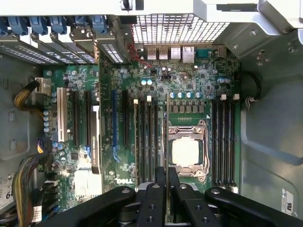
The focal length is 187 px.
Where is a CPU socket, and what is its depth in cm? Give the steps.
Pixel: (185, 152)
Edges: (187, 126), (189, 176)
Size in pixels = sqrt((189 - 187)**2 + (176 - 126)**2) = 50 px
Physical size ~ 8.2 cm
Distance from the camera = focal length * physical size / size in pixels = 187 * 8.2 / 50 = 30.7 cm
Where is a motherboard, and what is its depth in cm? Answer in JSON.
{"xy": [189, 85], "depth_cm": 30.2}
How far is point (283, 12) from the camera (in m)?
0.153
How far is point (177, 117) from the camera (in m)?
0.304
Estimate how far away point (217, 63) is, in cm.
30.1
